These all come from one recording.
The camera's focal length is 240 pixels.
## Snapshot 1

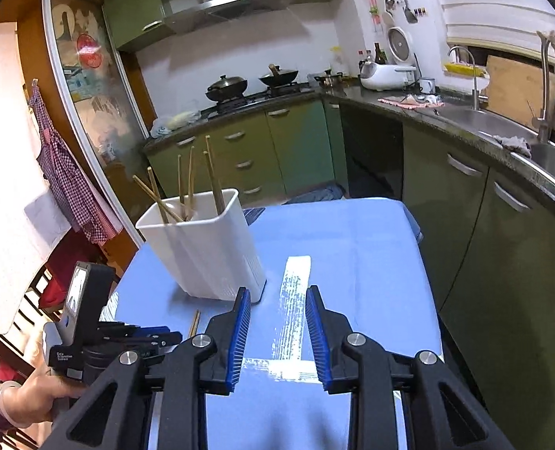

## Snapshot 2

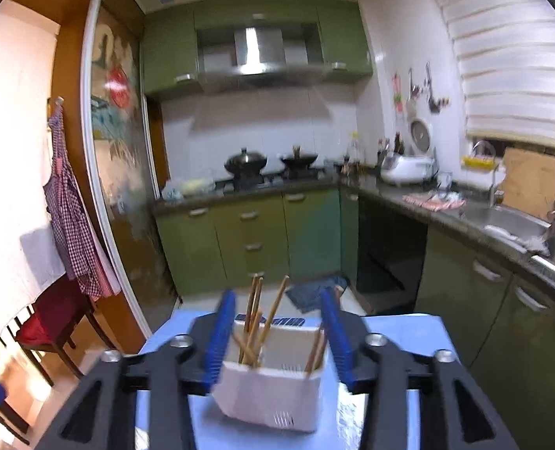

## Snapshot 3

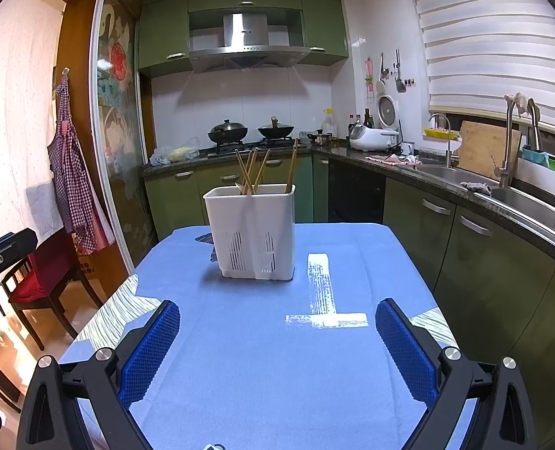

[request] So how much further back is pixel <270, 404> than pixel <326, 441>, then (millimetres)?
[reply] 47 millimetres
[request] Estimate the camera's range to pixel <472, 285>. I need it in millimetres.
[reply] 571 millimetres
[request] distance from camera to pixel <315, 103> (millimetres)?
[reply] 2173 millimetres
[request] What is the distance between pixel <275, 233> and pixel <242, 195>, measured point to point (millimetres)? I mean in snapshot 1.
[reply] 1403 millimetres
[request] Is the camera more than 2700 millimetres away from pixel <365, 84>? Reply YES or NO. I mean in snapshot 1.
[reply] NO
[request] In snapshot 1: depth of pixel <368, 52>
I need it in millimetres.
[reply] 1343 millimetres
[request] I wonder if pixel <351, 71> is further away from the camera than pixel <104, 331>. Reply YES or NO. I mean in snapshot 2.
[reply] YES
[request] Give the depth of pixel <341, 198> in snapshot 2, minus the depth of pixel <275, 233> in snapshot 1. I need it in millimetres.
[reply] 1136 millimetres
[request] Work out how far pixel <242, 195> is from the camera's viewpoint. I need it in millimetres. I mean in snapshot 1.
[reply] 1817 millimetres
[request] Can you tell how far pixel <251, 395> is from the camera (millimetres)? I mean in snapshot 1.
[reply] 229 millimetres
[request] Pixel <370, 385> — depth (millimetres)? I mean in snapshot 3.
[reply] 214 millimetres
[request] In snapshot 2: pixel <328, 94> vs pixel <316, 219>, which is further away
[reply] pixel <328, 94>
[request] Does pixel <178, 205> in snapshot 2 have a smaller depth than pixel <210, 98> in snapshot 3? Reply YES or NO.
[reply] YES
